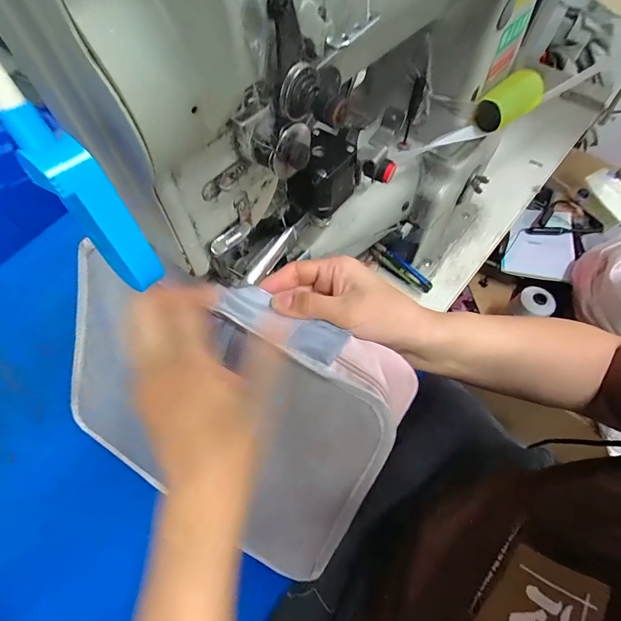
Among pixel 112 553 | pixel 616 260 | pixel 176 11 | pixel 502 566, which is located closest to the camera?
pixel 176 11

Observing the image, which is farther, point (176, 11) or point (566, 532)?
point (566, 532)

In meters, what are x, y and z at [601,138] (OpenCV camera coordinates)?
(0.879, -0.520, 1.093)

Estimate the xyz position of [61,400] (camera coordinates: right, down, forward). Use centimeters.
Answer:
(-30.5, 11.0, 44.3)

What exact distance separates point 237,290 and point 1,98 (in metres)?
0.20

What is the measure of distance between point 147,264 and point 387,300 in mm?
180

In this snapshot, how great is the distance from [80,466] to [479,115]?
58.0cm

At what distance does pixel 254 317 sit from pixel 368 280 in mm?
95

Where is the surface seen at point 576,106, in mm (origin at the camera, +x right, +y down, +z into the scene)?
(543, -416, 738)

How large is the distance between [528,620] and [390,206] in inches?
14.74

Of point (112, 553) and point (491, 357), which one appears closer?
point (491, 357)

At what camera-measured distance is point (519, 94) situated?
371 millimetres

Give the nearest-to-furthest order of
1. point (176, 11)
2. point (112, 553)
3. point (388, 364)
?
1. point (176, 11)
2. point (388, 364)
3. point (112, 553)

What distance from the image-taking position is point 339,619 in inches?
16.62

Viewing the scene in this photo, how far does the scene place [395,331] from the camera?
10.86 inches

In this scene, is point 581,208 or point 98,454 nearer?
point 98,454

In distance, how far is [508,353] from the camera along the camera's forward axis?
1.040 ft

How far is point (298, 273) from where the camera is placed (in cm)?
30.7

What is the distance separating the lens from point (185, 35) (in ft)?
0.40

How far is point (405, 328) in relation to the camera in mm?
277

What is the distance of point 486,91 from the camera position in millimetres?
359

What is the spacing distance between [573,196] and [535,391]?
826 millimetres

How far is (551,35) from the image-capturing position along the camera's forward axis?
1.03 metres
